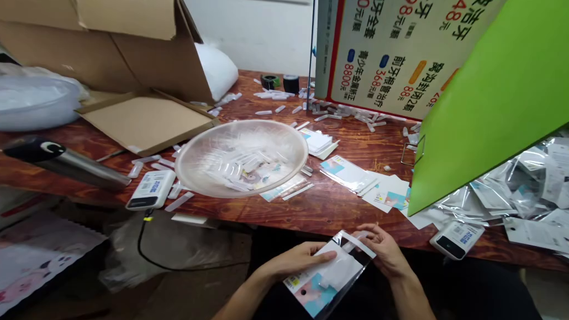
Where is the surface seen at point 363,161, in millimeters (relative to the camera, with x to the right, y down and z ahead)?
(279, 6, 581)

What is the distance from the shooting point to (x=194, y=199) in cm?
53.5

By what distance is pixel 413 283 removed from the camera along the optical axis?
0.265 metres

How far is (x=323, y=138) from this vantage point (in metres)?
0.677

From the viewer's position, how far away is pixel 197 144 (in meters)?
0.576

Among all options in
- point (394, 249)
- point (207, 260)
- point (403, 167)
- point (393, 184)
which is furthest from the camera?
point (207, 260)

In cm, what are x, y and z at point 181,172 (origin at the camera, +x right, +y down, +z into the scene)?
(-24.3, 4.4, 48.3)

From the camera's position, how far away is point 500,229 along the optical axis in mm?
364

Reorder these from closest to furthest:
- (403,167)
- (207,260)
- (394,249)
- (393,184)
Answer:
(394,249), (393,184), (403,167), (207,260)

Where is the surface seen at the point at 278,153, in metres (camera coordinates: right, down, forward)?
(-0.015, -0.028, 0.607)

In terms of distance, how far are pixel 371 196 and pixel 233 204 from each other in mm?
392

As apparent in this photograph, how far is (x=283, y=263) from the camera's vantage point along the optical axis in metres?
0.309

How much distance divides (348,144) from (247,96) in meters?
0.657

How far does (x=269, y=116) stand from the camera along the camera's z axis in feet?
2.757

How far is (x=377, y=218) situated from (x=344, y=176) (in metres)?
0.191

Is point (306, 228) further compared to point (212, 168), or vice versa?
point (212, 168)

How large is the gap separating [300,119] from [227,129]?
335 millimetres

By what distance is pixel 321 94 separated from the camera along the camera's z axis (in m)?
0.862

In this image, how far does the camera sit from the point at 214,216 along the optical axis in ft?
1.614

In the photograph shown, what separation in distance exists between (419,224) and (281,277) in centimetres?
37.9

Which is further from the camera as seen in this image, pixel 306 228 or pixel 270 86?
pixel 270 86

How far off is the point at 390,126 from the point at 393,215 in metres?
0.542
